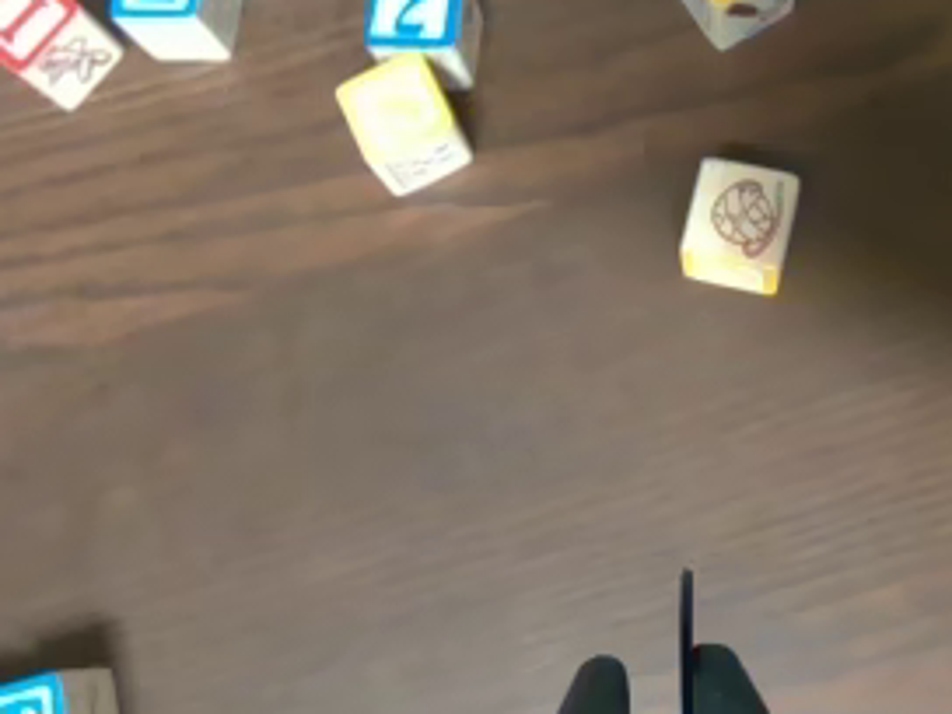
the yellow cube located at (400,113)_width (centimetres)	3
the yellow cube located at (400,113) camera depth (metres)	0.35
